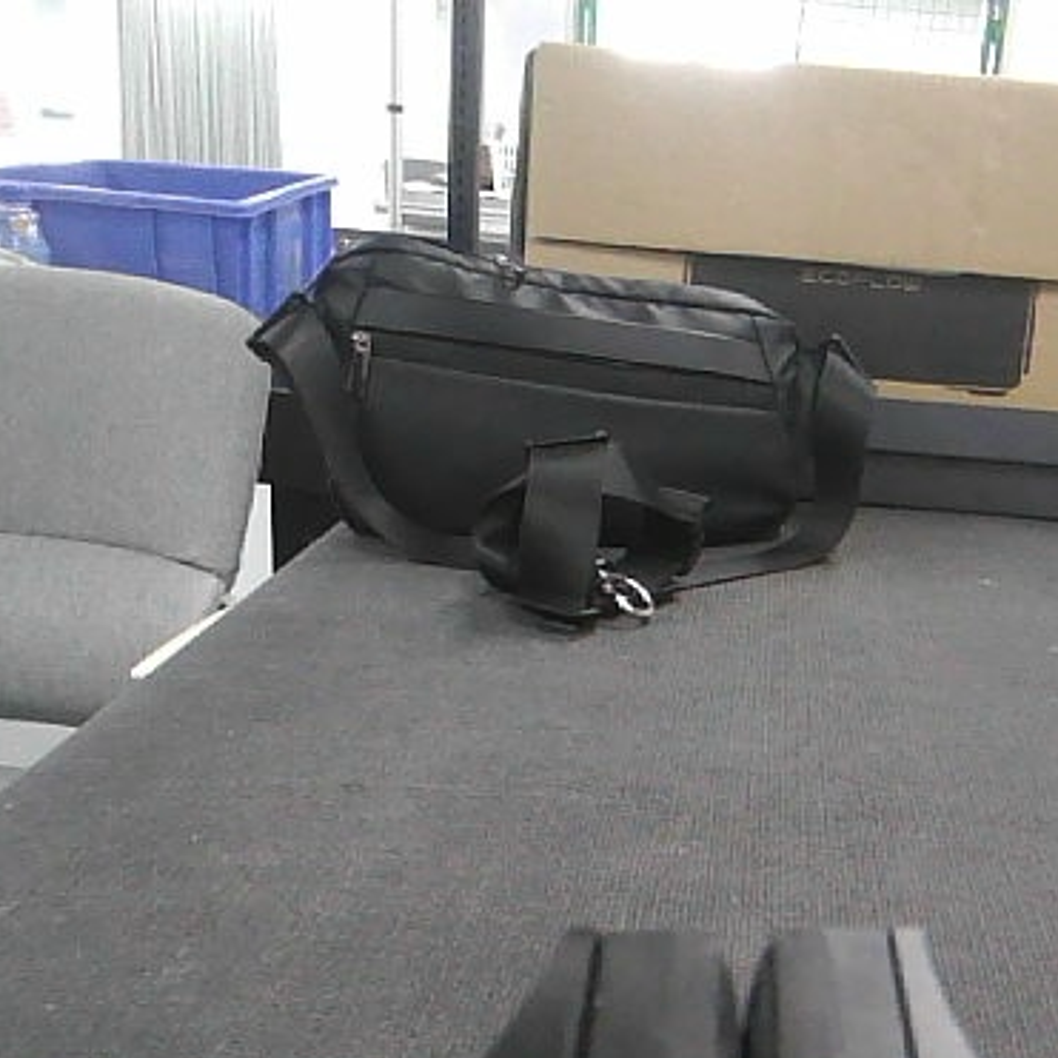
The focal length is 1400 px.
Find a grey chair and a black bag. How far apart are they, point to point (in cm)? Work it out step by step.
Grey chair: at (24, 486), depth ≈ 122.4 cm
Black bag: at (566, 400), depth ≈ 81.3 cm
Gap across the image ≈ 51.4 cm
Depth gap = 122.4 - 81.3 = 41.1 cm
Total distance = √(gap across the image² + depth gap²) = √(51.4² + 41.1²) = 65.8 cm
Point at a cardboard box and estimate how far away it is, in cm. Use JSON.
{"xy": [865, 201], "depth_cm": 93.8}
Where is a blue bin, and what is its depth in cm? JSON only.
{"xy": [155, 226], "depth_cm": 146.6}
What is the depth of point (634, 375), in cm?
82.3
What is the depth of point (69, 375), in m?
1.21
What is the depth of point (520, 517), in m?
0.71
